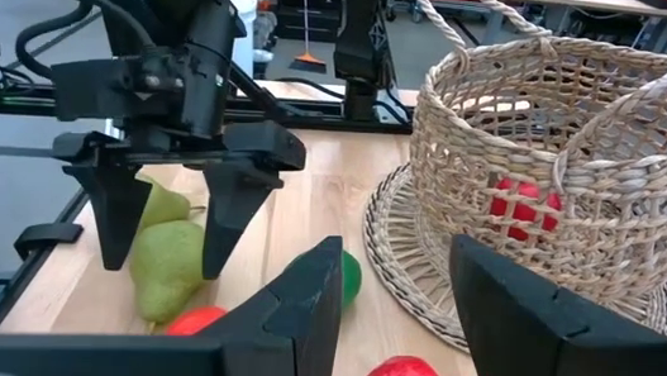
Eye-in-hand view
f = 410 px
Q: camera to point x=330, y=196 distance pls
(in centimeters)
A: around 55.5 cm
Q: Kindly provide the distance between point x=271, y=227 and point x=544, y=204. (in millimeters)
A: around 308 mm
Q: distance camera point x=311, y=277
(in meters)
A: around 0.078 m
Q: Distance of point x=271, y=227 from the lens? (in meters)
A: around 0.502 m
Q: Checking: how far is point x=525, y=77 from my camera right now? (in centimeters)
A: around 49.1 cm
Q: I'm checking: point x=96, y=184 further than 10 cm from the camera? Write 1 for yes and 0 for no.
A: 1
